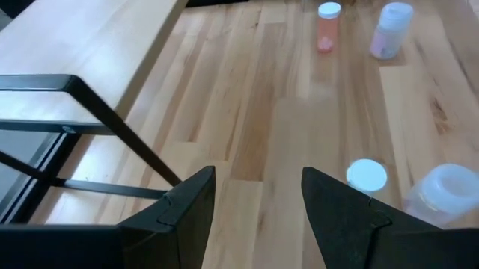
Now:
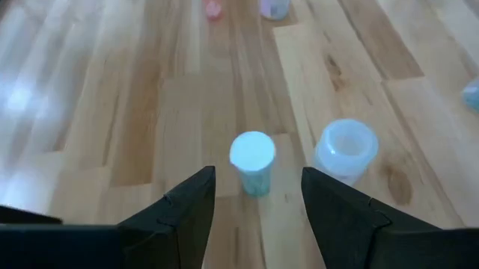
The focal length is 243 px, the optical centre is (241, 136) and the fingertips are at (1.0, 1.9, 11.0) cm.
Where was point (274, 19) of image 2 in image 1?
[381, 59]
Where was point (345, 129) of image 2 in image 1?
[454, 174]
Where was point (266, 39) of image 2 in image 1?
[372, 77]
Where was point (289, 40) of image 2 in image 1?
[395, 80]
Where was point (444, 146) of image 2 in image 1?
out of view
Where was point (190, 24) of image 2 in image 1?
[302, 54]
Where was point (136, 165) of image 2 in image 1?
[251, 165]
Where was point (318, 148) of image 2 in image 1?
[423, 184]
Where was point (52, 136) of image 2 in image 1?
[187, 130]
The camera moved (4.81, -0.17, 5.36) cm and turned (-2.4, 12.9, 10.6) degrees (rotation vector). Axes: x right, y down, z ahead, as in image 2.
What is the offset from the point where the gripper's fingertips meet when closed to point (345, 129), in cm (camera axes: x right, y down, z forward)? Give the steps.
In image 1: (454, 174)
Lens distortion: small, but there's too little parallax to triangulate reliably
Depth ≈ 14.5 cm
Right of the camera = (x - centre x) · depth / focal length = (345 - 241) · 14.5 / 243 = 6.2 cm
Down from the camera = (y - centre y) · depth / focal length = (129 - 136) · 14.5 / 243 = -0.4 cm
Offset = (right, down, depth) - fingertips = (6.2, -0.4, 14.5) - (1.0, 1.9, 11.0) = (5.2, -2.3, 3.5) cm
Would closing now pinch that exact spot? no
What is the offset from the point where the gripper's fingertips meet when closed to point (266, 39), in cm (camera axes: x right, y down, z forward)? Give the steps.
In image 1: (372, 77)
Lens distortion: small
Corrected for the turn = (372, 77) rotated by (2.4, -12.9, -10.6) degrees = (297, 55)
Parallax in x = 297 - 266 = 31 px
Pixels from centre = 297 - 241 = 56 px
Depth = (focal length · move right - pixels from centre · move ahead) / parallax = (243 · 4.81 - 56 · 5.36) / 31 = (1168.83 - 300.16) / 31 = 868.67 / 31 = 28.0 cm
Right of the camera = (x - centre x) · depth / focal length = (266 - 241) · 28.0 / 243 = 2.9 cm
Down from the camera = (y - centre y) · depth / focal length = (39 - 136) · 28.0 / 243 = -11.2 cm
Offset = (right, down, depth) - fingertips = (2.9, -11.2, 28.0) - (1.0, 1.9, 11.0) = (1.9, -13.1, 17.0) cm
Would closing now pinch that exact spot? no
